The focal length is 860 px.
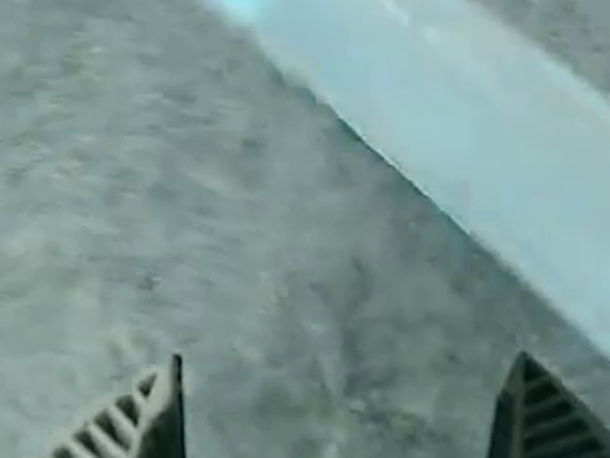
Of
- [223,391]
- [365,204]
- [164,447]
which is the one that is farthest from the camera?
[365,204]

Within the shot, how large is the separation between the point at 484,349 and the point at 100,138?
136mm

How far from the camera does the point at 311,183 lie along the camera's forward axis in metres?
0.274

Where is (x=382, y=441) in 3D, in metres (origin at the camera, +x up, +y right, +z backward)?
(-0.058, 0.021, -0.234)

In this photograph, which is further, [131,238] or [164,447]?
[131,238]

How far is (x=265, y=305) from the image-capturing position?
0.252 m

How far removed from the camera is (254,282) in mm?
255

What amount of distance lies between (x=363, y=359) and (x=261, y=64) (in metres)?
0.110

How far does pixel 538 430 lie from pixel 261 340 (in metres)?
0.147

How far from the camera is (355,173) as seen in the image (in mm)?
277

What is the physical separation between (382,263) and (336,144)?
0.045 metres

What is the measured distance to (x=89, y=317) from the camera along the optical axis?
0.806 feet

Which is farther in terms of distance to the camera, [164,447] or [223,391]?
[223,391]

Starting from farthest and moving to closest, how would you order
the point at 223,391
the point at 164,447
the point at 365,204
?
the point at 365,204 > the point at 223,391 > the point at 164,447

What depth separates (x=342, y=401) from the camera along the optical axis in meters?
0.239

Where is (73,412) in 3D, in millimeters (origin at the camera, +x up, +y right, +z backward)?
(-50, -63, -231)

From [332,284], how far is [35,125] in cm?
10.8

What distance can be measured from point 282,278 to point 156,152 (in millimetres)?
60

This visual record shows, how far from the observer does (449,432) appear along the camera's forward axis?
23.8 cm

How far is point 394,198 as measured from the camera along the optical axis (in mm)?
274

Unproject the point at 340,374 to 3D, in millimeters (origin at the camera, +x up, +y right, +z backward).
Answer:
(-41, 10, -243)

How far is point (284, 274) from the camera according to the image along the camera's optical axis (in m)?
0.258
